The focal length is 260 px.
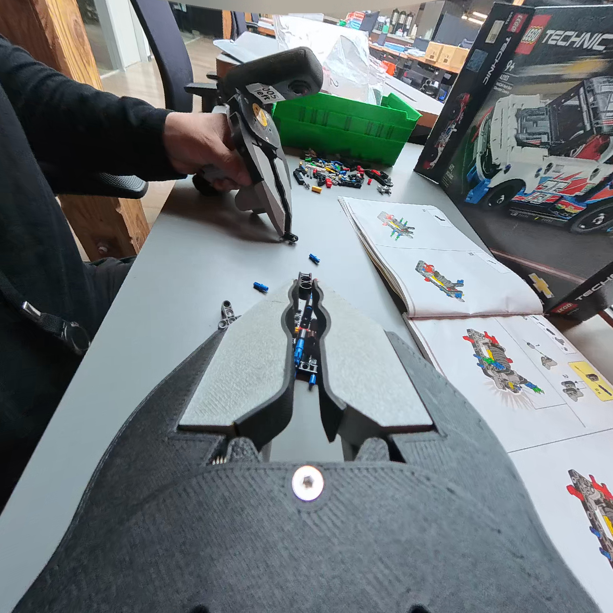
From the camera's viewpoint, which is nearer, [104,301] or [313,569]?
[313,569]

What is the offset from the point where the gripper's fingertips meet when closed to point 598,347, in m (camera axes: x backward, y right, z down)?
(-0.150, 0.344, 0.062)

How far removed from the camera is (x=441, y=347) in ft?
0.83

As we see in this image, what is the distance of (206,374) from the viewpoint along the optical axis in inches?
3.05

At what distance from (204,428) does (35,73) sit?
1.483 ft

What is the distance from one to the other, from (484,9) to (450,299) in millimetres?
7287

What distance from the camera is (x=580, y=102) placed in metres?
0.31

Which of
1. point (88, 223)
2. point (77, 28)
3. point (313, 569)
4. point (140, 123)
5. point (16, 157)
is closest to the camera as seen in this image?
point (313, 569)

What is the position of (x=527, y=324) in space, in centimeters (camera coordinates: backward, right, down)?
(-29.9, 25.7, 2.1)

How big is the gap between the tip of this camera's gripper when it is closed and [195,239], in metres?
0.20

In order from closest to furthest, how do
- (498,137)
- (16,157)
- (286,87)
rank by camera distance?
(16,157)
(286,87)
(498,137)

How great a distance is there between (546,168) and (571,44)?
5.95 inches

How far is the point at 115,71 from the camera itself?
324.3 centimetres

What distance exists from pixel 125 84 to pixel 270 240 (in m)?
4.18

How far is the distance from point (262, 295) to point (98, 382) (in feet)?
0.47

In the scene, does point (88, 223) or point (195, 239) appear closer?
point (195, 239)

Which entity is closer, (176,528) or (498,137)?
(176,528)

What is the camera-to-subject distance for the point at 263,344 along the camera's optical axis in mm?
89

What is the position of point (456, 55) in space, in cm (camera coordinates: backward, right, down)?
(-239.3, 139.2, -233.6)

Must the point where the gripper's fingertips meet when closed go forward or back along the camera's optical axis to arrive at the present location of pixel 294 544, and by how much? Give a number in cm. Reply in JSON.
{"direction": "back", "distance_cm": 11.1}

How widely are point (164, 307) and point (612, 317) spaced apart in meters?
0.56

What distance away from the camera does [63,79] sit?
0.29 metres

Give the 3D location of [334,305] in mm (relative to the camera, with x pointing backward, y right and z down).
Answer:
(-111, 12, 0)

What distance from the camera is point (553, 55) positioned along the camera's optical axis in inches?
13.74

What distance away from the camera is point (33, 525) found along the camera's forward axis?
5.08 inches

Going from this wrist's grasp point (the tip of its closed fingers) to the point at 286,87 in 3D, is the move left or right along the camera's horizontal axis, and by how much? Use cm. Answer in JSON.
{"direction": "left", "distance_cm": 2.1}

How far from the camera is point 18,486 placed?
137mm
